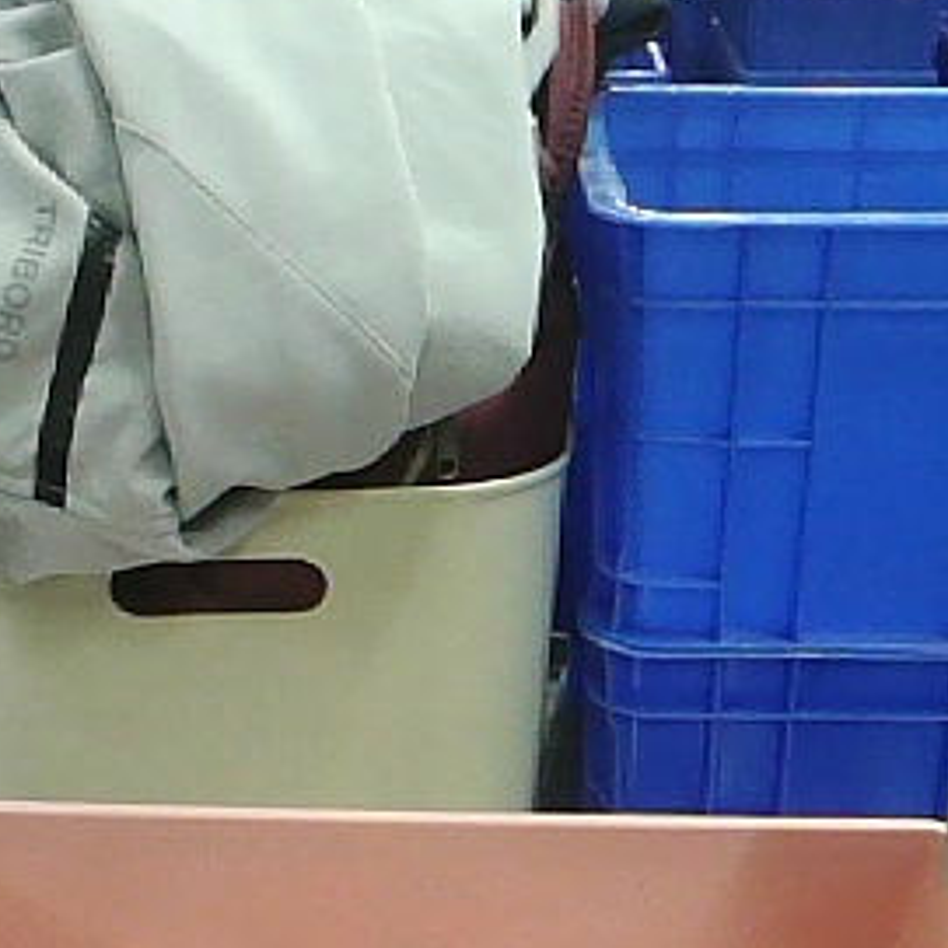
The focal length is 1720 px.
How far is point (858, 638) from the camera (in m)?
0.642
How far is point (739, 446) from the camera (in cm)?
61.0
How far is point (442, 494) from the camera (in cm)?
60.9
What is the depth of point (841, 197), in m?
0.871
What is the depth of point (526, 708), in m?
0.668
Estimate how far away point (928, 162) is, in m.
0.862
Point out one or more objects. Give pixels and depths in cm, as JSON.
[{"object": "dark red garment", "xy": [526, 432], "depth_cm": 63.8}, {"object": "grey jacket", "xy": [180, 211], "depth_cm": 48.2}]
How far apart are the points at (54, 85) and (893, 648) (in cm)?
34.7
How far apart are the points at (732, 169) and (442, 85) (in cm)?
33.4
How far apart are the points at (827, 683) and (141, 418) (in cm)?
28.6
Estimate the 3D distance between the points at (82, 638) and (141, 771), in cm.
5.8
